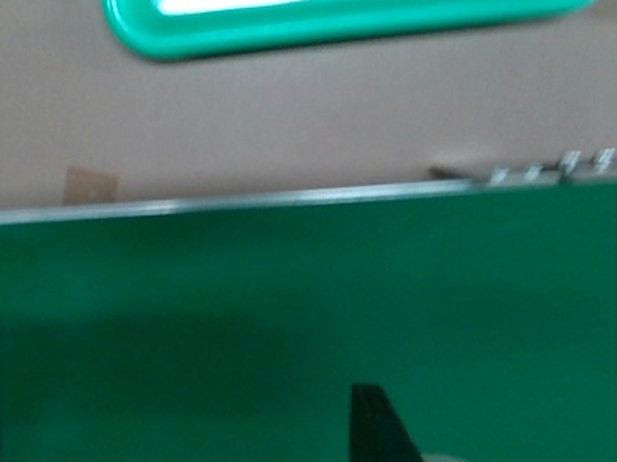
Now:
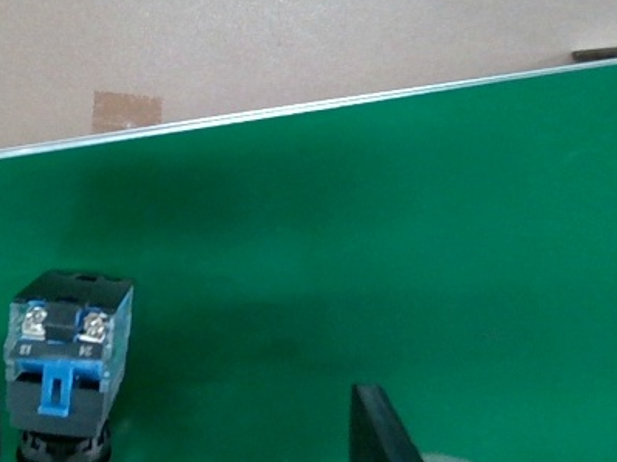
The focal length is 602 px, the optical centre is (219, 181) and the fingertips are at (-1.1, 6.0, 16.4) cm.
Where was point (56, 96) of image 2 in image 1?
[36, 167]
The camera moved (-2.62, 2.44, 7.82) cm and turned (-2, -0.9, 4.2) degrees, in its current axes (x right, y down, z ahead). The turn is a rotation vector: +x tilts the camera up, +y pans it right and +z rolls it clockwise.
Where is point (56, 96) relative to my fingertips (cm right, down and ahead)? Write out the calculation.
Same point in image 1: (36, 167)
Lens distortion: small
Without the rotation = (36, 167) rotated by (2, 0.9, -4.2) degrees = (45, 159)
Shift in y = 159 − 96 = 63 px
Pixels from centre = 159 − 181 = -22 px
Depth = (focal length × move down − pixels from centre × move ahead) ÷ shift = (602 × 2.44 − (-22) × 7.82) ÷ 63 = (1468.88 − (-172.04)) ÷ 63 = 1640.92 ÷ 63 = 26.0 cm
Right of the camera = (x − centre x) × depth ÷ focal length = (56 − 219) × 26.0 ÷ 602 = -7.0 cm
Down from the camera = (y − centre y) × depth ÷ focal length = (96 − 181) × 26.0 ÷ 602 = -3.7 cm
From the fingertips = (right, down, depth) − fingertips = (-7.0, -3.7, 26.0) − (-1.1, 6.0, 16.4) = (-5.9, -9.7, 9.6) cm
If I closed now, would that point be between the fingertips? no
